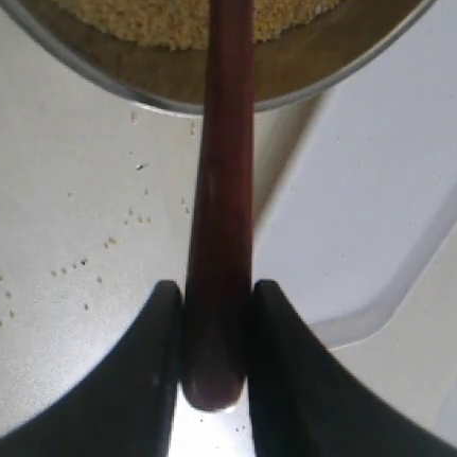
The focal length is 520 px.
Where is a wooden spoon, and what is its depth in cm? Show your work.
Position in the image: (218, 261)
Endpoints: (197, 177), (251, 180)
Size in the image = √((251 - 197)² + (180 - 177)²) = 54 px
Actual size ≈ 1.1 cm
Depth = focal length · actual size / size in the image = 520 · 1.1 / 54 = 10.6 cm
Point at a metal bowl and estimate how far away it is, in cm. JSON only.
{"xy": [316, 54], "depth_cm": 13.8}
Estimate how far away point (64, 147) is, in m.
0.181
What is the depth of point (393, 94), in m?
0.263
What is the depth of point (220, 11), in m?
0.114
